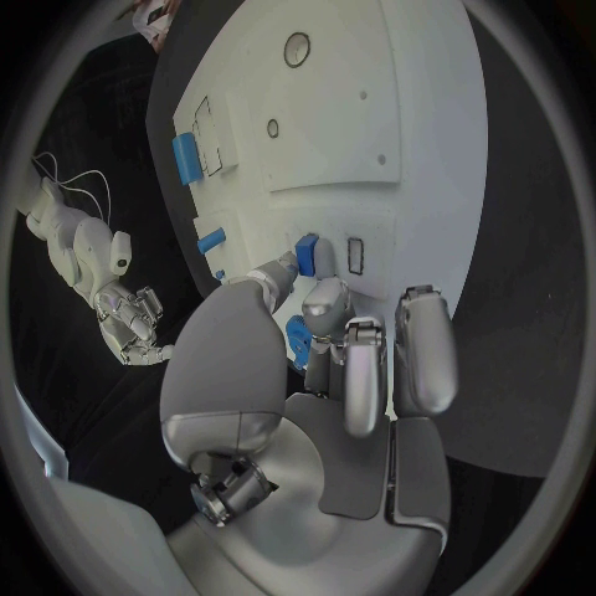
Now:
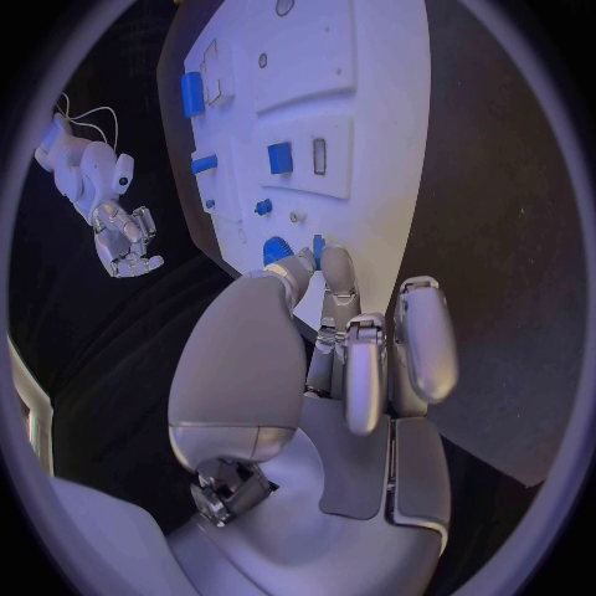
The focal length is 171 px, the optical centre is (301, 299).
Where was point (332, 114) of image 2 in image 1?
[374, 213]
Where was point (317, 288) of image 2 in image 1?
hidden
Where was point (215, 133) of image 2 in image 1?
[219, 205]
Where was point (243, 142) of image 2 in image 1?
[256, 221]
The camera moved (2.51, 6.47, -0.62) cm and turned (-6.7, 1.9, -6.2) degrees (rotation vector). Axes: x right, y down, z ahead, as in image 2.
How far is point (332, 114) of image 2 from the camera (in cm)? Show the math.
In image 1: (374, 213)
Lens distortion: too large to triangulate
Depth by eye ≈ 10.2 cm
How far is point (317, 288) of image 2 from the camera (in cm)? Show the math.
In image 1: hidden, so can't triangulate
Depth by eye ≈ 24.0 cm
